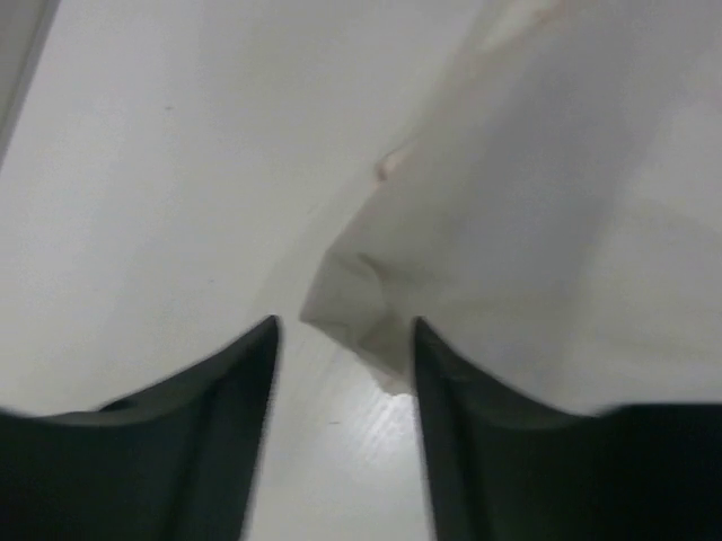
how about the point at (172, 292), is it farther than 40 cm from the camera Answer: no
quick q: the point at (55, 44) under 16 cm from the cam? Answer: no
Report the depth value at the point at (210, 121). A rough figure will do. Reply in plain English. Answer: Around 25 cm.
